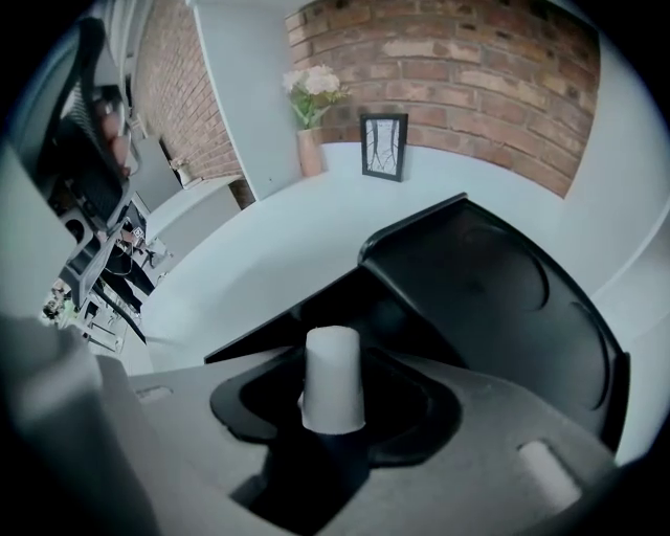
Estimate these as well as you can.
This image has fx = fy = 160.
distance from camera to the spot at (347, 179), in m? Roughly 0.390 metres from the viewpoint.
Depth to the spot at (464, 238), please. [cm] I'd say 10.2 centimetres.
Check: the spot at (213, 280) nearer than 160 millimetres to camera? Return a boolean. false
